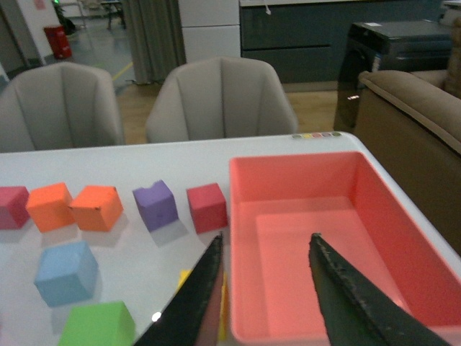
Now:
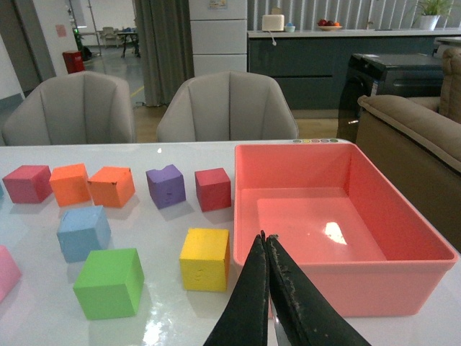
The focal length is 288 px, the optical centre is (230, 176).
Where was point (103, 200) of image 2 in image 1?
[88, 225]
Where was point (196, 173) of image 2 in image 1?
[188, 191]
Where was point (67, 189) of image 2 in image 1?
[47, 214]
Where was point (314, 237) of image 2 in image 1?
hidden
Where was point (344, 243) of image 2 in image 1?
hidden
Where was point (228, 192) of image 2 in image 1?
[224, 211]
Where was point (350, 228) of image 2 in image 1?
[358, 251]
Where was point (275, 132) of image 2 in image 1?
[273, 124]
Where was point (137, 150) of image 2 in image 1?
[125, 154]
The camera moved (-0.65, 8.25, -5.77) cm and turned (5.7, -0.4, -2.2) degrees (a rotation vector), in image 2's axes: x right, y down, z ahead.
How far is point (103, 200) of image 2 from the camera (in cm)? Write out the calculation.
In image 1: (88, 225)
Lens distortion: small
Without the rotation = (88, 225) rotated by (-5.7, 0.4, 2.2) degrees = (85, 249)
Parallax in y = 249 − 200 = 49 px
Pixels from centre = 249 − 176 = 73 px
Depth = (focal length × move down − pixels from centre × move ahead) ÷ parallax = (288 × 8.25 − 73 × (-5.77)) ÷ 49 = (2376 − (-421.21)) ÷ 49 = 2797.21 ÷ 49 = 57.1 cm
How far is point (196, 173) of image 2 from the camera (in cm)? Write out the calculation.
In image 1: (188, 191)
Lens distortion: small
Without the rotation = (188, 191) rotated by (-5.7, 0.4, 2.2) degrees = (189, 218)
Parallax in y = 218 − 173 = 45 px
Pixels from centre = 218 − 176 = 42 px
Depth = (focal length × move down − pixels from centre × move ahead) ÷ parallax = (288 × 8.25 − 42 × (-5.77)) ÷ 45 = (2376 − (-242.34)) ÷ 45 = 2618.34 ÷ 45 = 58.2 cm
